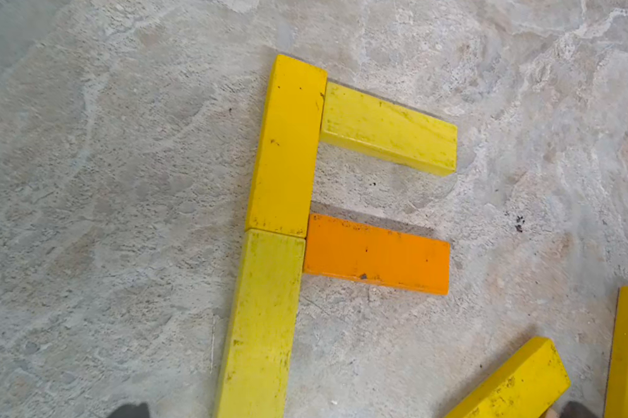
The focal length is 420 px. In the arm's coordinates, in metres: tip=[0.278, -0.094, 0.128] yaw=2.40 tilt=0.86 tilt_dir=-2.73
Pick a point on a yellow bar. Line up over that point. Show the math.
Yellow bar: pixel (248, 417)
Where the gripper would land: (252, 369)
Error right in the picture ≈ 0.000 m
Error up in the picture ≈ -0.018 m
Picture right, in the arm's axes = (cos(yaw), sin(yaw)) = (cos(2.40), sin(2.40)) = (-0.737, 0.675)
Picture up, in the arm's axes = (-sin(yaw), cos(yaw)) = (-0.675, -0.737)
Move = error right × picture right + error up × picture up = 0.000 × (-0.737, 0.675) + (-0.018) × (-0.675, -0.737) = (0.012, 0.013) m
Target = tip + move = (0.278, -0.094) + (0.012, 0.013) = (0.290, -0.081) m
Distance to move = √(0.012² + 0.013²) = 0.018 m
Lined up to begin with (within 0.02 m)? 0.018 < 0.02, so yes
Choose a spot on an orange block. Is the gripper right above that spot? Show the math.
Orange block: pixel (349, 251)
Where the gripper would land: (252, 369)
Error right in the picture ≈ 0.045 m
Error up in the picture ≈ 0.050 m
Picture right, in the arm's axes = (cos(yaw), sin(yaw)) = (cos(2.40), sin(2.40)) = (-0.737, 0.675)
Picture up, in the arm's axes = (-sin(yaw), cos(yaw)) = (-0.675, -0.737)
Move = error right × picture right + error up × picture up = 0.045 × (-0.737, 0.675) + 0.050 × (-0.675, -0.737) = (-0.067, -0.006) m
Target = tip + move = (0.278, -0.094) + (-0.067, -0.006) = (0.211, -0.100) m
Distance to move = √((-0.067)² + (-0.006)²) = 0.067 m
Lined up (within 0.02 m)? 0.067 ≥ 0.02, so no
